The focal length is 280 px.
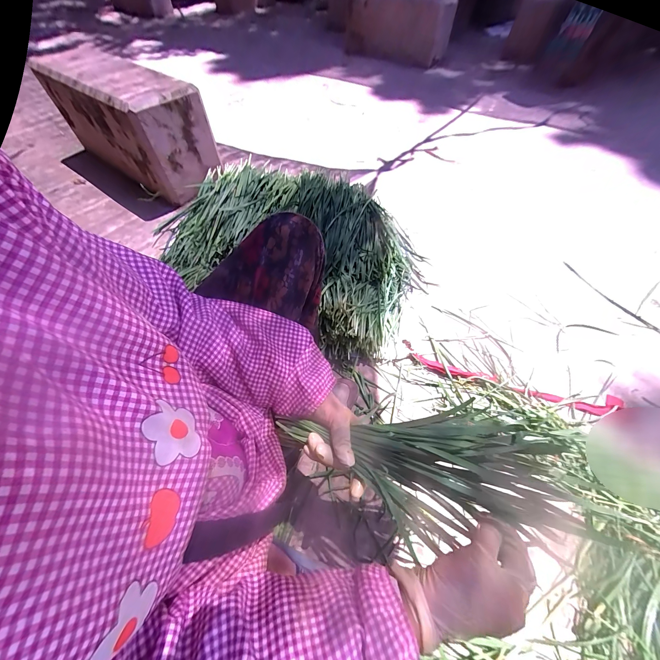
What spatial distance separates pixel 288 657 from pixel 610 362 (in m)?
0.956

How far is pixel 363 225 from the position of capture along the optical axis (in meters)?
0.819

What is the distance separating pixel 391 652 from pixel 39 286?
0.333 m

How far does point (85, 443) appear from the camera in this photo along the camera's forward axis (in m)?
0.136

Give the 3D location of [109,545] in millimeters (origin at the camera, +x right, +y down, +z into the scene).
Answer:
(-116, 113, 145)

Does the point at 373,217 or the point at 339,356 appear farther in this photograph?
the point at 373,217

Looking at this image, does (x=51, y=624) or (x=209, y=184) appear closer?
(x=51, y=624)

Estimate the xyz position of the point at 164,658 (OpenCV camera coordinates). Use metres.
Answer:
(-0.111, 0.220, 0.186)

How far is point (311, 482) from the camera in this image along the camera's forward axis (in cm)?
57.4

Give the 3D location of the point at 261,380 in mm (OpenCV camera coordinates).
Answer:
(-90, 67, 366)

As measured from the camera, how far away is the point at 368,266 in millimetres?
755

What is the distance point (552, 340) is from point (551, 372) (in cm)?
11.1

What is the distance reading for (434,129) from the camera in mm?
1892

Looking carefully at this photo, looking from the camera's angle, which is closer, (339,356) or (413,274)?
(339,356)

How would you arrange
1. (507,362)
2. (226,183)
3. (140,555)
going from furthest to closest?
(226,183) → (507,362) → (140,555)

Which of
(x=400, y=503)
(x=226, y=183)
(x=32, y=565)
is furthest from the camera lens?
(x=226, y=183)

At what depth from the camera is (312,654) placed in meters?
0.201

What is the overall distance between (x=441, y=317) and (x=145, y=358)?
778mm

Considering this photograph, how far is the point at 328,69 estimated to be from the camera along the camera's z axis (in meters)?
2.117

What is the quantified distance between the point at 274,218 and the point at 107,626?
0.424 meters

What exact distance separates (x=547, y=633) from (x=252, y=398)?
0.613 meters

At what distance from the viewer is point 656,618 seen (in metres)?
0.433

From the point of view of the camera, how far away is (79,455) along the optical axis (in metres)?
0.131
